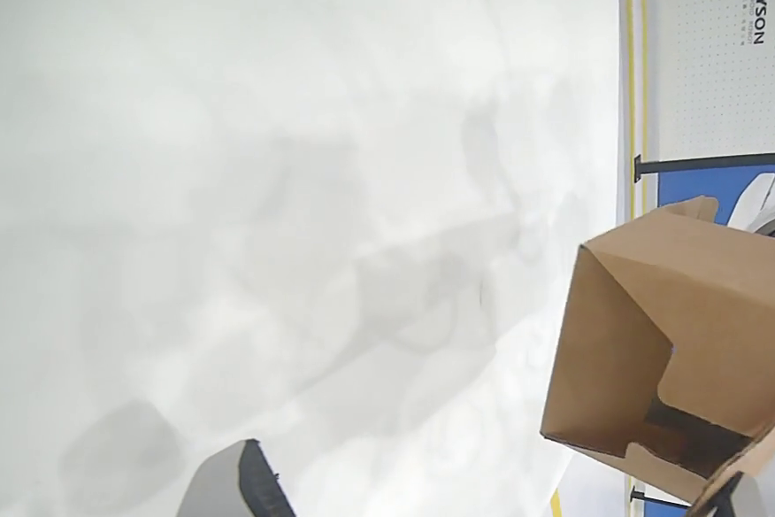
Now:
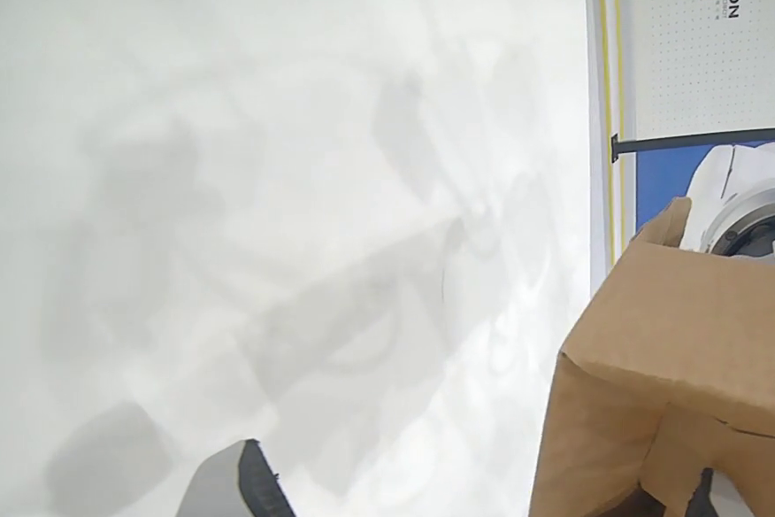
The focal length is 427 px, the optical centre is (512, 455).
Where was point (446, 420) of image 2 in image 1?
[477, 417]
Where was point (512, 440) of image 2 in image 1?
[535, 442]
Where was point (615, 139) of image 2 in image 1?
[638, 159]
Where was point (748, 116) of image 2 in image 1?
[771, 139]
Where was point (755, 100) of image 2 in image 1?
out of view
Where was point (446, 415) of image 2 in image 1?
[477, 412]
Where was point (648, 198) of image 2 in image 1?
hidden
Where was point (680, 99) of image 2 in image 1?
[704, 122]
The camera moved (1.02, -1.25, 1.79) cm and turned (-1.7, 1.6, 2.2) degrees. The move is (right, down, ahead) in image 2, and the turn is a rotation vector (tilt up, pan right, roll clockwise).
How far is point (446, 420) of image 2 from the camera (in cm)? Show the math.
In image 1: (477, 417)
Lens distortion: small
Corrected for the turn = (477, 417) rotated by (1.7, -1.6, -2.2) degrees = (463, 406)
Disparity in x = 463 - 446 = 17 px
Pixels from centre = 463 - 512 = -49 px
Depth = (focal length · move right - pixels from centre · move ahead) / disparity = (427 · 1.02 - (-49) · 1.79) / 17 = (435.54 - (-87.71)) / 17 = 523.25 / 17 = 30.8 cm
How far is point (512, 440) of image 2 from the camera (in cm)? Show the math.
In image 1: (535, 442)
Lens distortion: small
Corrected for the turn = (535, 442) rotated by (1.7, -1.6, -2.2) degrees = (522, 429)
Disparity in y = 429 - 440 = -11 px
Pixels from centre = 429 - 455 = -26 px
Depth = (focal length · move down - pixels from centre · move ahead) / disparity = (427 · (-1.25) - (-26) · 1.79) / (-11) = (-533.75 - (-46.54)) / (-11) = -487.21 / (-11) = 44.3 cm
